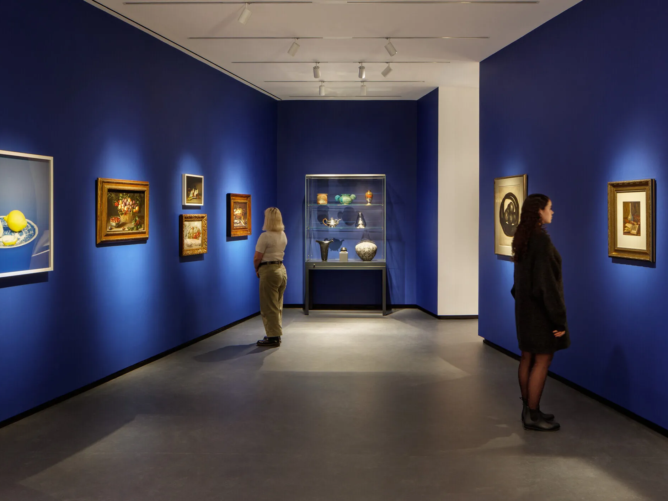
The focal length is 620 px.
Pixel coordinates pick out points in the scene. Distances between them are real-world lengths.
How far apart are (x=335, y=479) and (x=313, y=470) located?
185mm

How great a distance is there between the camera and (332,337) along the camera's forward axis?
8.31 meters

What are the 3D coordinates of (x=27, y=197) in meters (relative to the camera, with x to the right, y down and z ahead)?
(-2.33, -0.41, 4.83)

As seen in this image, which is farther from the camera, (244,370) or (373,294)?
(373,294)

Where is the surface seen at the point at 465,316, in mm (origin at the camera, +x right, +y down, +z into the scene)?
(2079, 1053, 9818)

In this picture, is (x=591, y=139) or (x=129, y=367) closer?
(x=591, y=139)

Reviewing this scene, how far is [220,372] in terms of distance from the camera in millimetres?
6386

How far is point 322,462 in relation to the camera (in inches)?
156

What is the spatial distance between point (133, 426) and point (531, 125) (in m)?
4.80

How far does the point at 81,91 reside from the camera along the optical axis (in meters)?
5.55

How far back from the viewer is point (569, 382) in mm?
5780

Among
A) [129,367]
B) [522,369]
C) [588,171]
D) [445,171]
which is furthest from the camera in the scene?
[445,171]

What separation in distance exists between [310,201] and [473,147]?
2.90 m

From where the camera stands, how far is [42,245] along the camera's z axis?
501 cm

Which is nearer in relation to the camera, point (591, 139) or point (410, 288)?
point (591, 139)

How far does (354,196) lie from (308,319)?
228 centimetres

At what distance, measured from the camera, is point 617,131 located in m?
4.94

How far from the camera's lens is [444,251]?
9736mm

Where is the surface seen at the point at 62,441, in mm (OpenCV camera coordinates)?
(-1875, 1320, 4375)

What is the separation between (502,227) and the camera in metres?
7.11

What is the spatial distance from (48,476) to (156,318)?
10.7ft

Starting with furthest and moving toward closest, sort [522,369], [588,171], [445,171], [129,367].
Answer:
[445,171], [129,367], [588,171], [522,369]

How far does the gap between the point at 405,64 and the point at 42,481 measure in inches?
253
